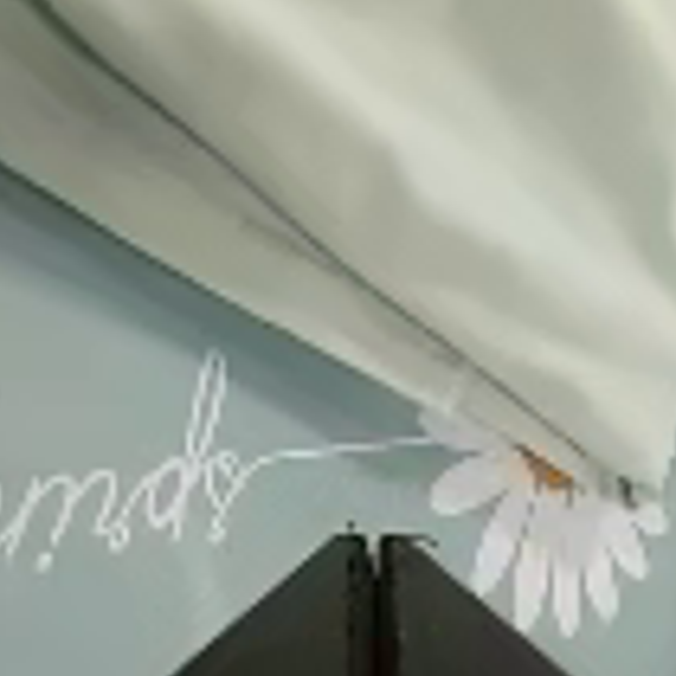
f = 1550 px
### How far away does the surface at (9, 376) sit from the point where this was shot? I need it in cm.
~33.4 centimeters

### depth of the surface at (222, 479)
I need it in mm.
~372 millimeters

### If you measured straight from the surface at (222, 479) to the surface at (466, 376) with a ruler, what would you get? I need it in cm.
~9.5 centimeters

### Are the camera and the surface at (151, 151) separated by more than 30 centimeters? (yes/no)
yes

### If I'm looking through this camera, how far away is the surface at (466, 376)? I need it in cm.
~43.8 centimeters

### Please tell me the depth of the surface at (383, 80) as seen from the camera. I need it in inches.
~16.7 inches

